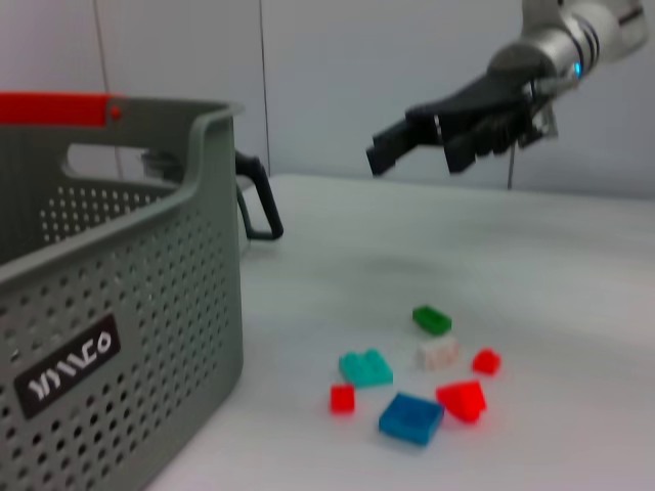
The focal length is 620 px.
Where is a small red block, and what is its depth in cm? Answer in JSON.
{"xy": [342, 394], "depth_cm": 40.5}
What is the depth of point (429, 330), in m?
0.501
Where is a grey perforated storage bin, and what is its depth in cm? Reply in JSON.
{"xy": [121, 357], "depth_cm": 30.4}
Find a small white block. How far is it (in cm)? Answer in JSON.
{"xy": [437, 353], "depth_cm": 45.3}
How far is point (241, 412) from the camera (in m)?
0.412
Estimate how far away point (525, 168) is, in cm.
87.1
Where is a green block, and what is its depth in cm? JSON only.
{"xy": [433, 321], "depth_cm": 49.8}
